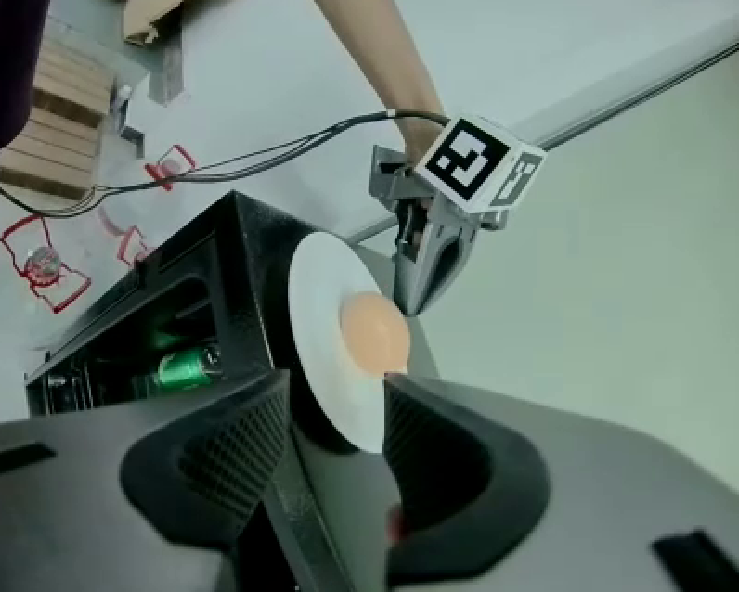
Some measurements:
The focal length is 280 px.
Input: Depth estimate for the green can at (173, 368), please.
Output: 14.3 in
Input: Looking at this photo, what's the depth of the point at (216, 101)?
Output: 31.8 in
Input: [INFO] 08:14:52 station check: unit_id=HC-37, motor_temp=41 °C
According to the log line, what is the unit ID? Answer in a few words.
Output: HC-37
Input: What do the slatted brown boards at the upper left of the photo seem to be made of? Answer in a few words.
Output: Wood
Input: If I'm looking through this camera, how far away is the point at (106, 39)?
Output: 23.6 in
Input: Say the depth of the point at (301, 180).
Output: 27.6 in
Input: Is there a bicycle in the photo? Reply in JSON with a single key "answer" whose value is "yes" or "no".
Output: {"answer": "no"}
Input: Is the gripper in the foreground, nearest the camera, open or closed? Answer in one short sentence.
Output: The gripper in the foreground is open.
